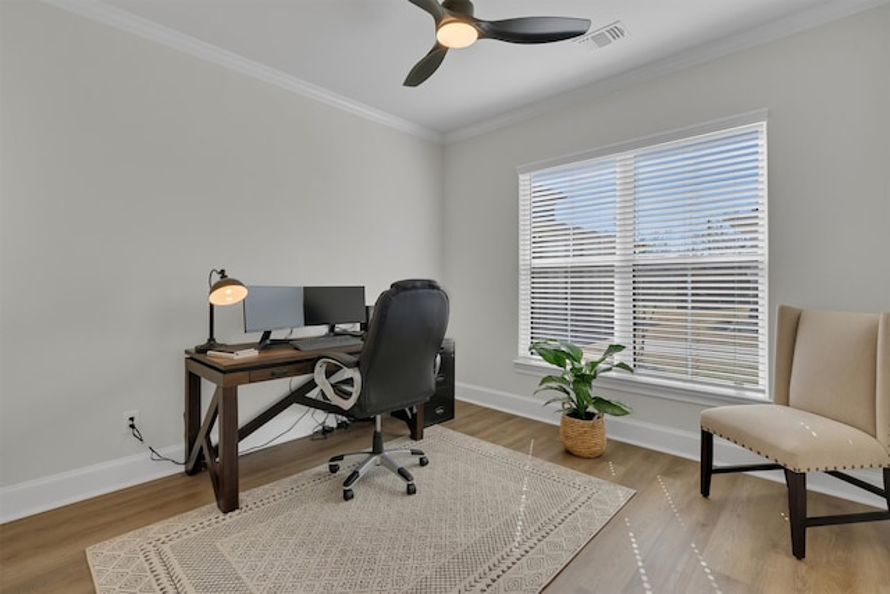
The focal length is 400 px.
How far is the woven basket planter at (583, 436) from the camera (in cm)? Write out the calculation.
Endpoints: (559, 435), (606, 435)
Real span ~ 31.3 cm
Apparent span = 606 - 559 = 47 px
Distance from the camera = focal length * real span / apparent span = 400 * 31.3 / 47 = 266.4 cm
